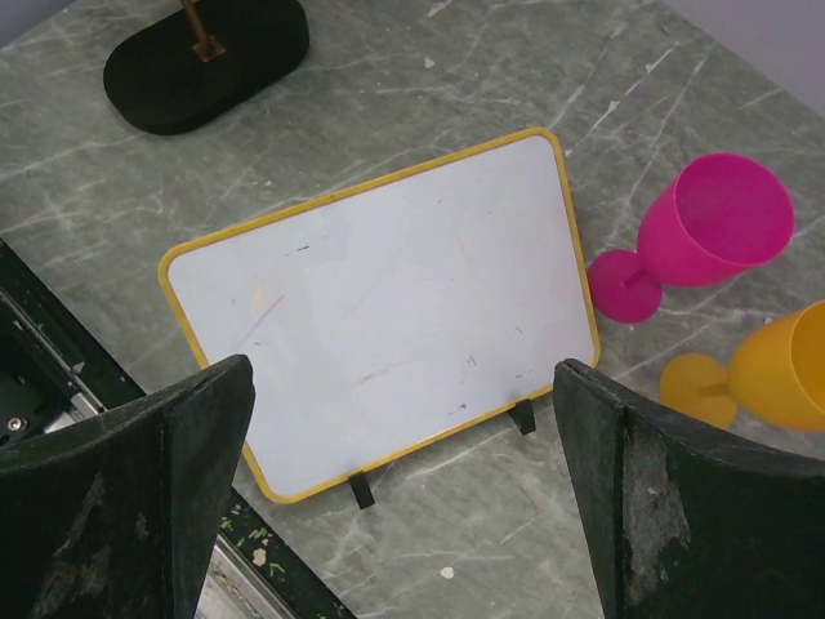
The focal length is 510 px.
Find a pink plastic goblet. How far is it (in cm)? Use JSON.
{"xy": [719, 222], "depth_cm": 38.2}
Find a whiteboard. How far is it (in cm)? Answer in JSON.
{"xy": [414, 302], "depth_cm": 37.9}
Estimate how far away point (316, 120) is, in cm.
52.1
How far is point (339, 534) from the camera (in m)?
0.411
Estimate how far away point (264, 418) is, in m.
0.369
